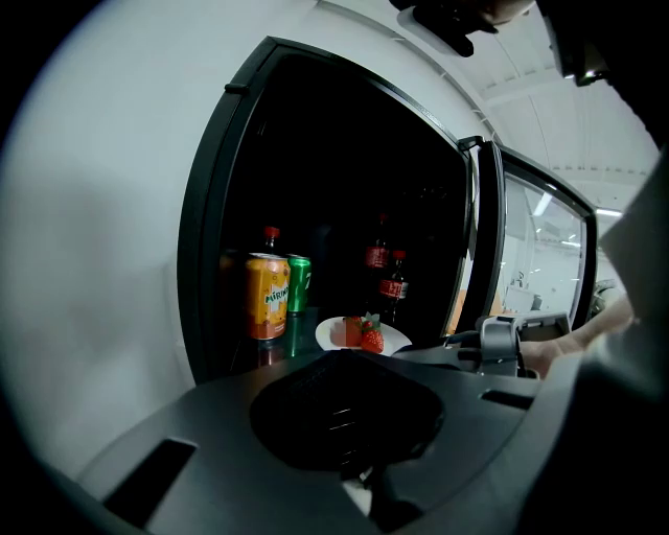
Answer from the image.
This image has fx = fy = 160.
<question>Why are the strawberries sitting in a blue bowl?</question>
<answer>They aren't in a blue bowl; they're on a white plate.</answer>
<question>Estimate how far from the lens point (293, 346) is. A rough figure will do.</question>
<answer>Around 209 mm.</answer>
<question>What is the distance between the orange can at (269, 297) and the green can at (299, 284), measured point to point? A rough figure will do.</question>
<answer>Around 112 mm.</answer>
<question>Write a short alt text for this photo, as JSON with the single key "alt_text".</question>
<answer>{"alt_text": "Wide-angle view into an open black fridge holding drink cans, dark bottles and a plate of strawberries"}</answer>
<question>I wonder if the orange can at (269, 297) is further away from the camera than the green can at (299, 284).</question>
<answer>No.</answer>
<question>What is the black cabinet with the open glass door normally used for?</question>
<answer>It looks like a small fridge, which is normally used for keeping drinks and food cold.</answer>
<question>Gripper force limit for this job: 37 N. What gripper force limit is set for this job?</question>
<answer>37 N</answer>
